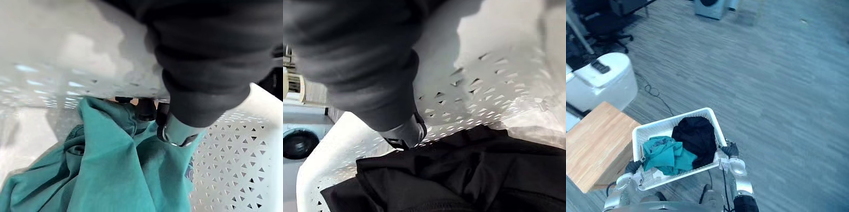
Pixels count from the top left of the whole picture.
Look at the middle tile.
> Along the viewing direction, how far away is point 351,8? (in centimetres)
3.7 centimetres.
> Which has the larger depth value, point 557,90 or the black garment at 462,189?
The black garment at 462,189.
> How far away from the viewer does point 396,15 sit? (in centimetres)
4.3 centimetres.
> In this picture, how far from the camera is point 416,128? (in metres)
0.094 metres.
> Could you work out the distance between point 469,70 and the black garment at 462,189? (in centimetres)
9.4 centimetres.
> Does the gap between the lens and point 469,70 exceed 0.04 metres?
Yep.
